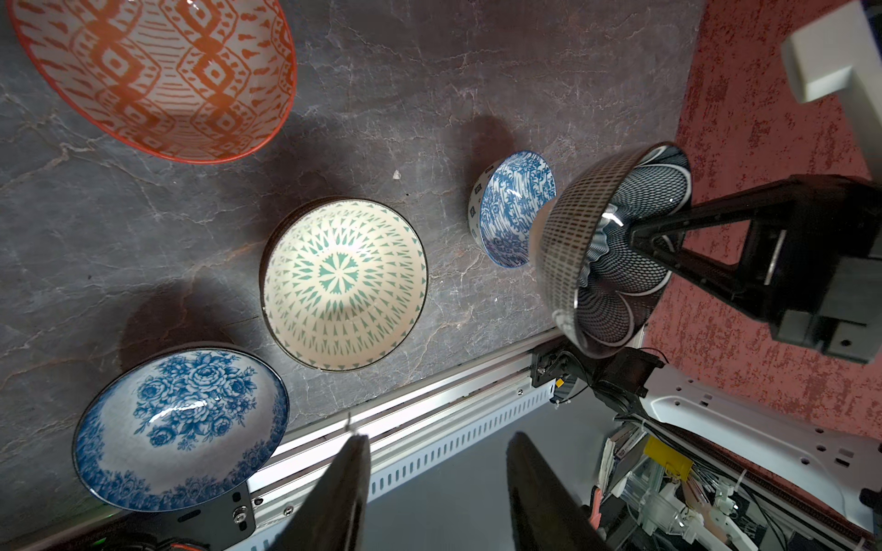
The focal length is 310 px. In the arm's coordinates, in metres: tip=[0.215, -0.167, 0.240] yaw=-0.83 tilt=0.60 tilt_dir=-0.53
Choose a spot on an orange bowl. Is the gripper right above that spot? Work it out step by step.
Orange bowl: pixel (179, 73)
Spot straight below the gripper: (307, 281)
Offset right in the picture ≈ -0.056 m
Offset up in the picture ≈ 0.134 m
Picture right, in the arm's axes = (cos(yaw), sin(yaw)) = (cos(-0.83), sin(-0.83)) = (0.675, -0.738)
Picture up, in the arm's axes = (-sin(yaw), cos(yaw)) = (0.738, 0.675)
Move = offset right × picture right + offset up × picture up = -0.056 × (0.675, -0.738) + 0.134 × (0.738, 0.675) = (0.061, 0.132) m
Goal = tip + move = (0.215, -0.167) + (0.061, 0.132) = (0.276, -0.035) m
Distance to move = √(0.061² + 0.132²) = 0.145 m
Lined up (within 0.02 m)? 0.145 ≥ 0.02, so no
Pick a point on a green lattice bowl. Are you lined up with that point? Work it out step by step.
Green lattice bowl: pixel (344, 276)
Spot straight below the gripper: (307, 281)
Offset right in the picture ≈ 0.029 m
Offset up in the picture ≈ -0.002 m
Picture right, in the arm's axes = (cos(yaw), sin(yaw)) = (cos(-0.83), sin(-0.83)) = (0.675, -0.738)
Picture up, in the arm's axes = (-sin(yaw), cos(yaw)) = (0.738, 0.675)
Move = offset right × picture right + offset up × picture up = 0.029 × (0.675, -0.738) + (-0.002) × (0.738, 0.675) = (0.018, -0.023) m
Goal = tip + move = (0.215, -0.167) + (0.018, -0.023) = (0.233, -0.190) m
Distance to move = √(0.018² + (-0.023)²) = 0.029 m
Lined up (within 0.02 m)? 0.029 ≥ 0.02, so no
